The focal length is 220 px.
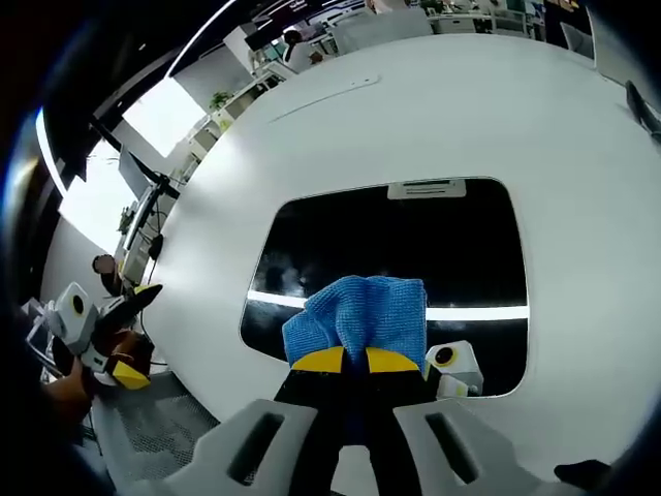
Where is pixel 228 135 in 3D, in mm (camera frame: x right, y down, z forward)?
(-453, -456, 685)

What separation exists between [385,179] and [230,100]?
170.20 inches

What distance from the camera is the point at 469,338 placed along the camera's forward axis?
104mm

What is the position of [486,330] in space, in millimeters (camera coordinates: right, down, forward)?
(84, 47, 101)

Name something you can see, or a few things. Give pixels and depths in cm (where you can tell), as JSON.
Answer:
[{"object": "cloth", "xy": [356, 314], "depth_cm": 11.2}, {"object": "mirror", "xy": [392, 233]}]

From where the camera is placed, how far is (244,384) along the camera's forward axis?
0.523ft

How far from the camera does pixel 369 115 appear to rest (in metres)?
0.28

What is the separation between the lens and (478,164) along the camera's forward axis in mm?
159

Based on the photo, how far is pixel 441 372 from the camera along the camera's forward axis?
0.10 meters

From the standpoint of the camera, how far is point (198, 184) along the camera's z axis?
1.749ft

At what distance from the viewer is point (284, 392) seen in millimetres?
68

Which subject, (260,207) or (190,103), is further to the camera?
(190,103)

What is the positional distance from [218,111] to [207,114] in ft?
4.49

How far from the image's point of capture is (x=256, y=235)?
24.7 centimetres

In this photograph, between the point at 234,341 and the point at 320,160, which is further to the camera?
the point at 320,160

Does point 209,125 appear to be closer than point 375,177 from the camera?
No

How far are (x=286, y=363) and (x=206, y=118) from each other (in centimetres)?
553.3

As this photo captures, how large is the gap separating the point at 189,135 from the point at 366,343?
5.55 meters
